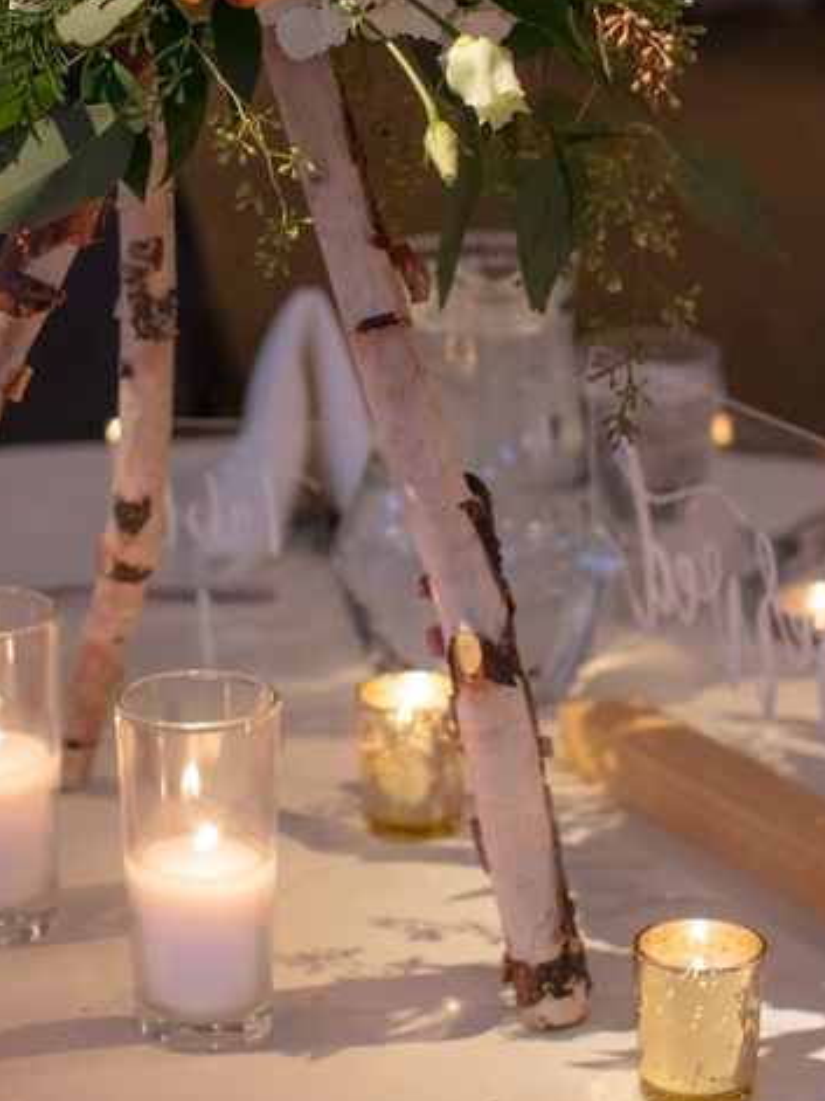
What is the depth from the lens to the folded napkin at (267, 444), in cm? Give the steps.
Edges: (349, 358), (186, 586)
Real size parallel to the image plane ≈ 16.7 cm
Size in the image = √((349 - 186)² + (586 - 358)²) = 280 px
Focal length ≈ 3170 px
Depth = focal length × real size / size in the image = 3170 × 16.7 / 280 = 189.1 cm
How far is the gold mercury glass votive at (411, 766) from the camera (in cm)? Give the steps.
Edges: (398, 670), (418, 841)
Real size parallel to the image plane ≈ 8.5 cm
Size in the image = √((418 - 398)² + (841 - 670)²) = 172 px
Depth = focal length × real size / size in the image = 3170 × 8.5 / 172 = 156.7 cm
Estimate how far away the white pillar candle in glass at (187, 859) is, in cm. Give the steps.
Edges: (197, 670), (197, 1048)
Real size parallel to the image plane ≈ 16.0 cm
Size in the image = 1048 - 670 = 378 px
Depth = focal length × real size / size in the image = 3170 × 16.0 / 378 = 134.2 cm
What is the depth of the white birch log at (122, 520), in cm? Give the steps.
Edges: (153, 183), (88, 781)
Real size parallel to the image plane ≈ 30.2 cm
Size in the image = √((153 - 88)² + (781 - 183)²) = 602 px
Depth = focal length × real size / size in the image = 3170 × 30.2 / 602 = 159.0 cm
